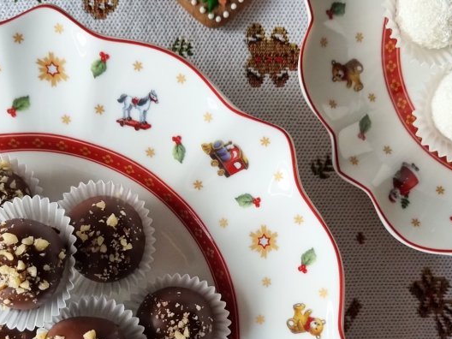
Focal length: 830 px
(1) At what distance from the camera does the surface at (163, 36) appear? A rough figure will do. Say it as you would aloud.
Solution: Thirty-three centimetres
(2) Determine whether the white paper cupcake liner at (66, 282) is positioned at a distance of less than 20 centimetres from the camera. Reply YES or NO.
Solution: NO
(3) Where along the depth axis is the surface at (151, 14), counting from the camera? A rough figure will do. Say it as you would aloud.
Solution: Thirty-three centimetres
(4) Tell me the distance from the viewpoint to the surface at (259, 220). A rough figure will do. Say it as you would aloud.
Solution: Thirty-one centimetres
